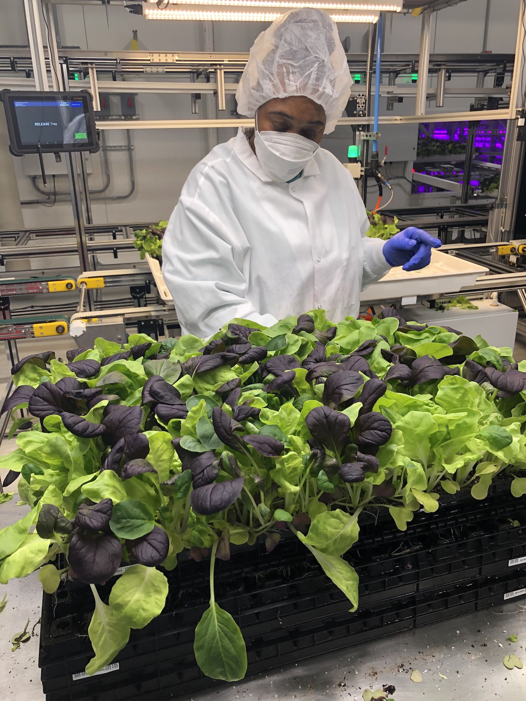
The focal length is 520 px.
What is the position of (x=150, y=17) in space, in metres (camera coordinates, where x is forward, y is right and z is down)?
(1.85, -0.40, -1.18)

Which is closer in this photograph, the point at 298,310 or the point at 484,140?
the point at 298,310

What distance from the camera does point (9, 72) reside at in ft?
15.0

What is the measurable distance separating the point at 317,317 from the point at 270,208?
500mm

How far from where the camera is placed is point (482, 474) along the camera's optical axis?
28.4 inches

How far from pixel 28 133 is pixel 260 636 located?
1956mm

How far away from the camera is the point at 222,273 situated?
1406 millimetres

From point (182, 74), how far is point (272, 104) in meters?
4.13

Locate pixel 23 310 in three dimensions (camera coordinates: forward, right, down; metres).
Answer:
(4.13, -1.89, -0.32)

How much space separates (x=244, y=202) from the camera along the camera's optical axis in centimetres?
146

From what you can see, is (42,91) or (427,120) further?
(427,120)

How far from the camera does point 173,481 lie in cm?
63

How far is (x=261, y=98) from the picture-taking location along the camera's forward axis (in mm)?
1460

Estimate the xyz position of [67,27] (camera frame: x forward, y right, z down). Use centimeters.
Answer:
(460, -172, -284)

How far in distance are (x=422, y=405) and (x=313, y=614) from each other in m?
0.32

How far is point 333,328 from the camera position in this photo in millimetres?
1048

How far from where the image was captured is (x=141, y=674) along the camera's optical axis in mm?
655

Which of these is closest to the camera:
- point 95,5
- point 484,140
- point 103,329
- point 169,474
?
point 169,474

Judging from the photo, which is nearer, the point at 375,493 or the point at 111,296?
the point at 375,493

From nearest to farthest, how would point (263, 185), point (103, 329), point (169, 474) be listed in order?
point (169, 474), point (263, 185), point (103, 329)

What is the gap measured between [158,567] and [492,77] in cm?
690

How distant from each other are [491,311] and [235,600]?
2.26m

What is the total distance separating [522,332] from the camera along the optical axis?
380cm
